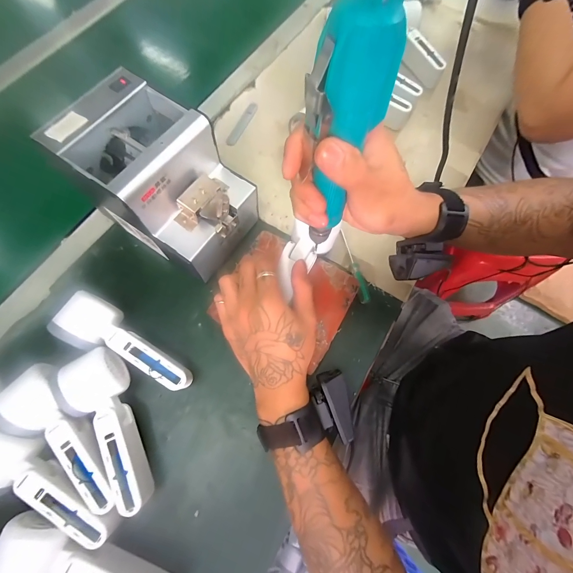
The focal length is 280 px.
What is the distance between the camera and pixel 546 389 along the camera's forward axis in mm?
233

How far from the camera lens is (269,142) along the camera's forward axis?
473mm

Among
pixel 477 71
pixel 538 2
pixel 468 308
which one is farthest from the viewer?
pixel 468 308

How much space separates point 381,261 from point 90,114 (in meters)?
0.37

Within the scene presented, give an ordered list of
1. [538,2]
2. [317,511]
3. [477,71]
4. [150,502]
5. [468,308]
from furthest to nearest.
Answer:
[468,308], [477,71], [538,2], [150,502], [317,511]

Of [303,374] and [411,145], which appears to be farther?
[411,145]

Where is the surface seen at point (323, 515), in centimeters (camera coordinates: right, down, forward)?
(3.2, 20.0, 24.7)

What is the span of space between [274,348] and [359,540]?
177 mm

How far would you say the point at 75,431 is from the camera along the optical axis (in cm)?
28.8

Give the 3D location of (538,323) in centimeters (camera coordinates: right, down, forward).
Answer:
(95.5, 14.1, 107.4)

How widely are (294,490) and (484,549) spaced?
0.507 ft

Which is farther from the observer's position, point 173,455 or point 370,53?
point 173,455

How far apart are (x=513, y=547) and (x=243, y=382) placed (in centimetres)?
27.1

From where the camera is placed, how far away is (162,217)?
32.2 cm

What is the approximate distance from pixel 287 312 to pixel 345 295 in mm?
97

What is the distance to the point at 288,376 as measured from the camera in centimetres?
27.7

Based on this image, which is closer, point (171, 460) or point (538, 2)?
point (171, 460)

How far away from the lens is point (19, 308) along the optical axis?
354 millimetres

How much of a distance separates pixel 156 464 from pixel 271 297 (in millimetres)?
228

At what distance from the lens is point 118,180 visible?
254 mm

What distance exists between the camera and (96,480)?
0.901 feet

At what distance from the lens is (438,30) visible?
23.06 inches

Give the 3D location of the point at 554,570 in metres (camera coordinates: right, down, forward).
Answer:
(0.164, 0.174, 0.173)
